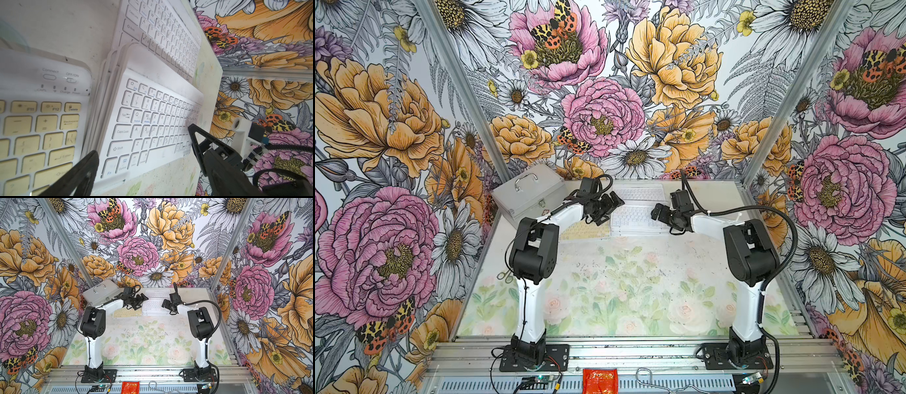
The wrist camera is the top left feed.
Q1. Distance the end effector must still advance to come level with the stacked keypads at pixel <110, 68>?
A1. 0.058 meters

